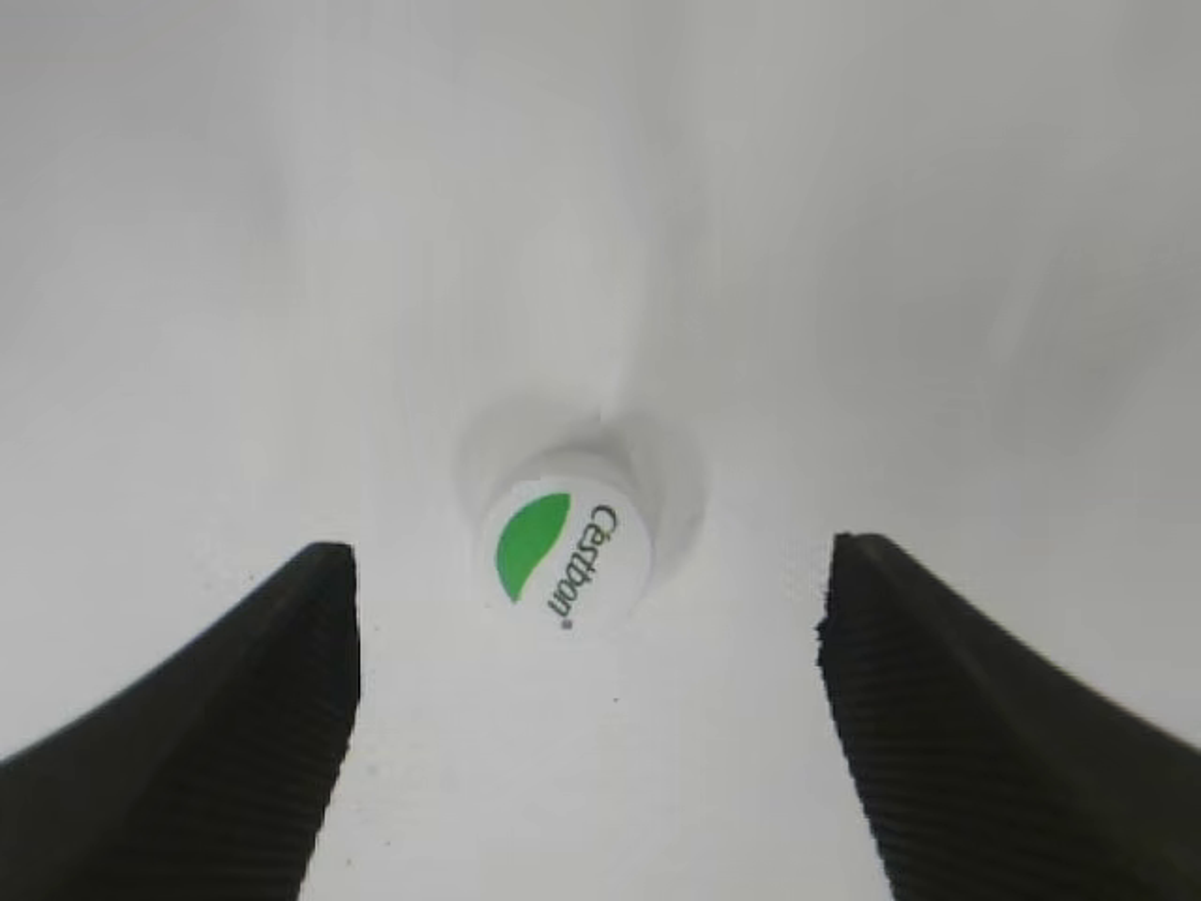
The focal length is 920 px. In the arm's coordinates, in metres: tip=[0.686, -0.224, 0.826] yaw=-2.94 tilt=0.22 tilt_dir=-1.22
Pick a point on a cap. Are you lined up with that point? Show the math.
Cap: at (565, 549)
Where the gripper would land: (598, 533)
Offset right in the picture: about -0.005 m
Offset up in the picture: about -0.002 m
Picture right, in the arm's axes = (cos(yaw), sin(yaw)) = (cos(-2.94), sin(-2.94)) = (-0.980, -0.200)
Picture up, in the arm's axes = (-sin(yaw), cos(yaw)) = (0.200, -0.980)
Move = offset right * picture right + offset up * picture up = -0.005 * (-0.980, -0.200) + (-0.002) * (0.200, -0.980) = (0.004, 0.003) m
Goal = tip + move = (0.686, -0.224) + (0.004, 0.003) = (0.690, -0.221) m
Length of the move = sqrt(0.004^2 + 0.003^2) = 0.005 m
Lined up (within 0.02 m)? 0.005 < 0.02, so yes
